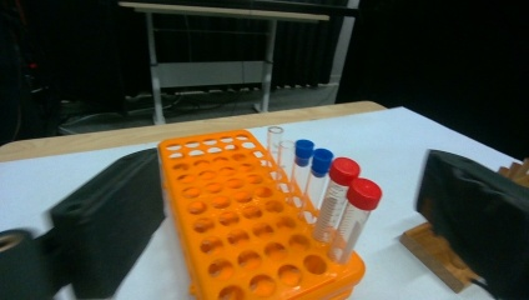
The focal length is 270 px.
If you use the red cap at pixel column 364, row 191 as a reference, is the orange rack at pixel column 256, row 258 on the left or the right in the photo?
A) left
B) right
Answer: A)
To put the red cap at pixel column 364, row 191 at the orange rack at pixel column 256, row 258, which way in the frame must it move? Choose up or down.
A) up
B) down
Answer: B)
